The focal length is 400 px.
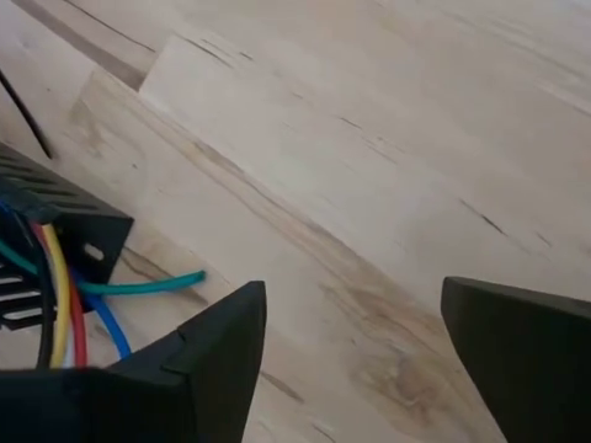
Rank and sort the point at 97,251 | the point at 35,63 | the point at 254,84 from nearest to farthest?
the point at 254,84 < the point at 97,251 < the point at 35,63

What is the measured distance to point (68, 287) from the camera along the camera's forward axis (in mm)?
185

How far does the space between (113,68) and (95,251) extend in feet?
0.301

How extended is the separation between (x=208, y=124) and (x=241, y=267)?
67 mm

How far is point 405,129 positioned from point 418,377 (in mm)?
96

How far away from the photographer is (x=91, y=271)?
20.2cm

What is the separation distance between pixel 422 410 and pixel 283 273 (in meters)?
0.076

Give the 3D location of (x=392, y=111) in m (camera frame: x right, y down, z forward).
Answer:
(0.039, -0.044, 0.158)

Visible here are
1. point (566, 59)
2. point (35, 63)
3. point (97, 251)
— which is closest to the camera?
point (566, 59)

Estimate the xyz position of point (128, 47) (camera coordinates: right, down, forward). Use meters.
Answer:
(-0.082, -0.086, 0.201)

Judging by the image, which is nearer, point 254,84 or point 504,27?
point 504,27

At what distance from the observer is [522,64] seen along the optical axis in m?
0.143

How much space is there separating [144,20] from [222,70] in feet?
0.172

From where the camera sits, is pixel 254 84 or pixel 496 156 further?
pixel 254 84

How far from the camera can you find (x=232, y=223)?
179 mm

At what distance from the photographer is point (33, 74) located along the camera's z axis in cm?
22.1

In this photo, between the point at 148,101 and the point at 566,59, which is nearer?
the point at 566,59

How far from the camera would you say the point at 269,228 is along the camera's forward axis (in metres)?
0.173

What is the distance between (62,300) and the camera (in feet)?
0.599

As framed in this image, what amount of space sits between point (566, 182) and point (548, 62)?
0.045m

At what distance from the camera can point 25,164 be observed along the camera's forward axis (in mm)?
203

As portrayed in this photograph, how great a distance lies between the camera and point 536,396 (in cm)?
7.2

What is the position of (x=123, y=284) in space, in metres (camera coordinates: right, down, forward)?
(-0.080, 0.030, 0.191)
